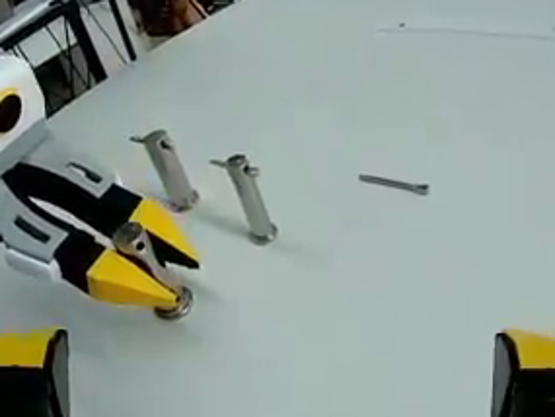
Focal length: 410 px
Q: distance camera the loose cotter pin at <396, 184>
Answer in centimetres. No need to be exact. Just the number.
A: 28
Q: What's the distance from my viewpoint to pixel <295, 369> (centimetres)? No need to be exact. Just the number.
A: 20
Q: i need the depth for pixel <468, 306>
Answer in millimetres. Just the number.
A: 197
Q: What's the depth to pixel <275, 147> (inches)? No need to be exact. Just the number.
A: 14
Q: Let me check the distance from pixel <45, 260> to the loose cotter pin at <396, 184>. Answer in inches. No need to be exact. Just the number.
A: 9
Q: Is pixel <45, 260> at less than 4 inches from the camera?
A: no
